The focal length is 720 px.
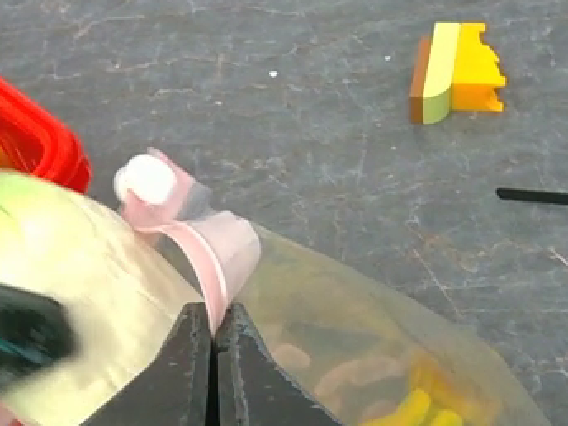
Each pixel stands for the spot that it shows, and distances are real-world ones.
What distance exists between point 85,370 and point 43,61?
0.613m

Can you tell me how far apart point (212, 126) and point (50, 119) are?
1.036ft

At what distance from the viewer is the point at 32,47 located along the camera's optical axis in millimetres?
718

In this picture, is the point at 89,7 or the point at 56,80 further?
the point at 89,7

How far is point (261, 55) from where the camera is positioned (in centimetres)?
64.7

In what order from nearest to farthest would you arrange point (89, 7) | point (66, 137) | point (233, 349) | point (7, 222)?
1. point (233, 349)
2. point (7, 222)
3. point (66, 137)
4. point (89, 7)

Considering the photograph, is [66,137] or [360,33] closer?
[66,137]

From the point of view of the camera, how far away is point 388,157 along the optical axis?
559mm

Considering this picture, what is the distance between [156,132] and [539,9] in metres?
0.338

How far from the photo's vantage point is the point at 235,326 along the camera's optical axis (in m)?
0.126

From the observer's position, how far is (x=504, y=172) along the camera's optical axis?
533mm

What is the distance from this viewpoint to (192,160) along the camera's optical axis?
593 mm

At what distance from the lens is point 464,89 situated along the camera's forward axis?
552 millimetres

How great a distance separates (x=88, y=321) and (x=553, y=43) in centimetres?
53.3

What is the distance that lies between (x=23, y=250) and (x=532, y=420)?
366mm

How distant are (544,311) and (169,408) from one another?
423 mm

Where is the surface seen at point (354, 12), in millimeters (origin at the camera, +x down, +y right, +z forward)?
(-180, 61, 657)

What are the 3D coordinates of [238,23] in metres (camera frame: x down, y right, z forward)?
(-0.178, -0.044, 0.677)

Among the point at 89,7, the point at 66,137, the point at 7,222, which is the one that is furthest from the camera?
the point at 89,7

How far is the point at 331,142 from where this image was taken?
1.896 feet

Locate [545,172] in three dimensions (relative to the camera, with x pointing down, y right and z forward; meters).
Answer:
(-0.028, 0.185, 0.527)

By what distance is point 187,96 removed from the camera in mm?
636

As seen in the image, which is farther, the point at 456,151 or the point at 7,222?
the point at 456,151
